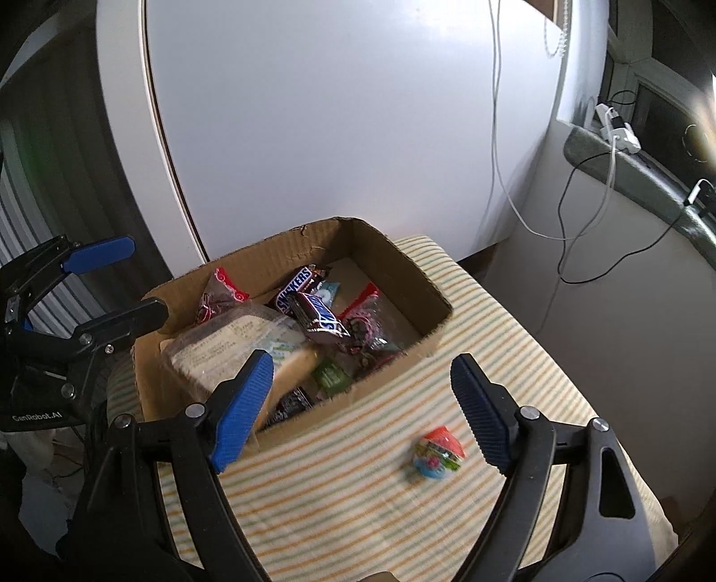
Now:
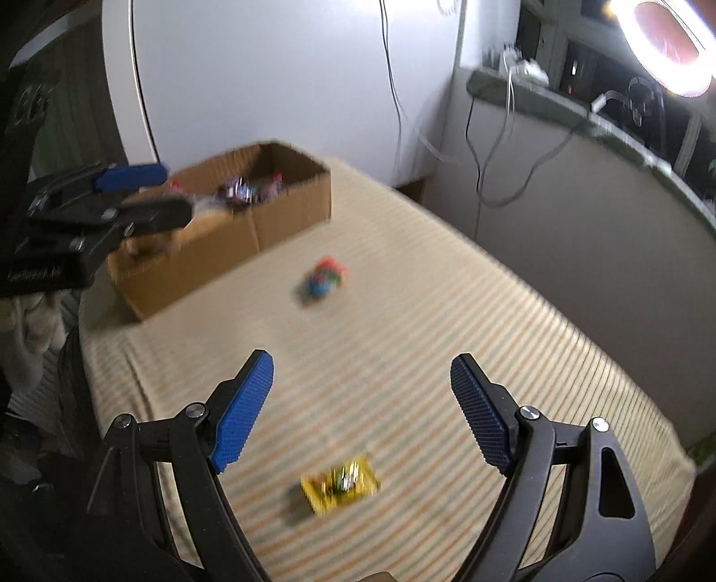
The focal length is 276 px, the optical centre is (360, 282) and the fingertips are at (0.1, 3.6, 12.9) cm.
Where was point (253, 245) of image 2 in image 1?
[346, 404]
